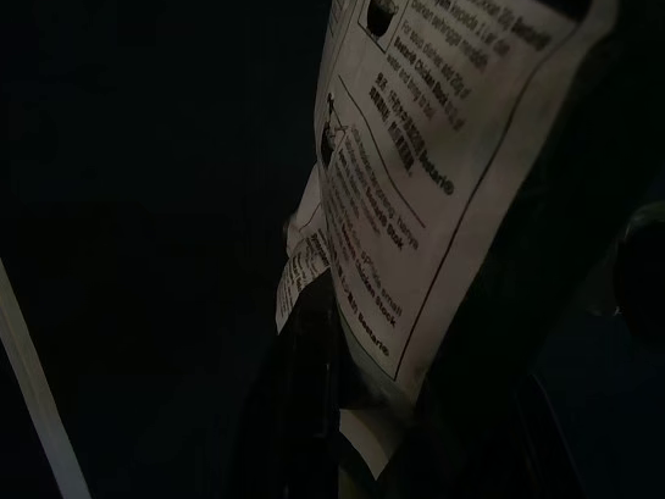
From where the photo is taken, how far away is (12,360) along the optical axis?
0.493m

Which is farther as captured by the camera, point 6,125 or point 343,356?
point 6,125

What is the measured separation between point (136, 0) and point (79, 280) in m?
0.268

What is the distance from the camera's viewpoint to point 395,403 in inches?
2.66

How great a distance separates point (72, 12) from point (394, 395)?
494 millimetres

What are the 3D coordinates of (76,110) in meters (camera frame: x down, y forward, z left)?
(-0.128, 0.452, 0.235)

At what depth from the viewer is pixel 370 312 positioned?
0.066 meters

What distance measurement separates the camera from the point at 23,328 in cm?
48.8

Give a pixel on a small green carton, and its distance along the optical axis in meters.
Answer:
(449, 164), 0.058 meters

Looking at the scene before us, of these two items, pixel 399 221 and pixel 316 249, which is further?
pixel 316 249

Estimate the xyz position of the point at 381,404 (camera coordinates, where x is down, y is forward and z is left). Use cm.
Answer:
(2.2, 7.0, -0.7)

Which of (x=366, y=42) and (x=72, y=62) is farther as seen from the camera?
(x=72, y=62)

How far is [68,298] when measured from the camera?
48.7cm

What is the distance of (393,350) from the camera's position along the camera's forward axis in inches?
2.50

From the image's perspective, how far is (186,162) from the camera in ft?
1.566

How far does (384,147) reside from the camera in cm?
6.4

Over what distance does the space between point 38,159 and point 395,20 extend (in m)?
0.483

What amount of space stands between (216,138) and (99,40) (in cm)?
13.2
